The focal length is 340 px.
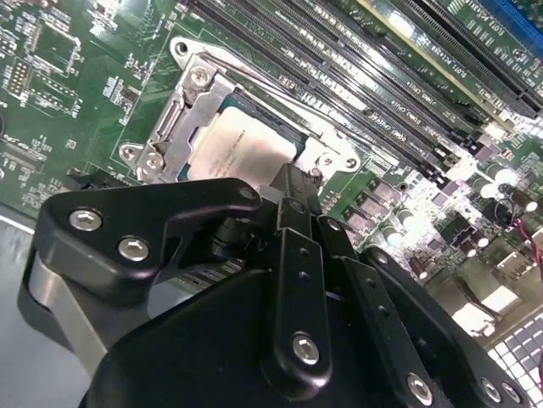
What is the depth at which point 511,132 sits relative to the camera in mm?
141

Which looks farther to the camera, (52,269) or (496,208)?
(496,208)

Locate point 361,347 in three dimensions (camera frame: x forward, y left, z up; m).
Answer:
(0.079, -0.022, -0.034)

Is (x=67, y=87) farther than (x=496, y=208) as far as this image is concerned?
No

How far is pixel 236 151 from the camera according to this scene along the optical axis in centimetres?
16.0

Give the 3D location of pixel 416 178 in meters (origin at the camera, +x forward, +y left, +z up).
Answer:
(0.177, -0.077, 0.012)

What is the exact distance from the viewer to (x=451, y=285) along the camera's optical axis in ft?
0.637

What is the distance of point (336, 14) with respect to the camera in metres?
0.139

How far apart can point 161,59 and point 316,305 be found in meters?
0.126

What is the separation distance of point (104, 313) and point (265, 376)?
0.035 meters

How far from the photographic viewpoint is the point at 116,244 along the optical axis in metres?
0.071

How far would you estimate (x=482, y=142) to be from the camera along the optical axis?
0.150 m

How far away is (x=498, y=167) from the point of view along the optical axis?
0.554ft

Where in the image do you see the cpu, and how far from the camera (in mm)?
(247, 147), 159 mm

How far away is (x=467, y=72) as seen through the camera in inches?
5.95

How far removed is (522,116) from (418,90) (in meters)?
0.055

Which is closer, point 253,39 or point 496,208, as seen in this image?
point 253,39

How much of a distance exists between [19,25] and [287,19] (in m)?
0.113
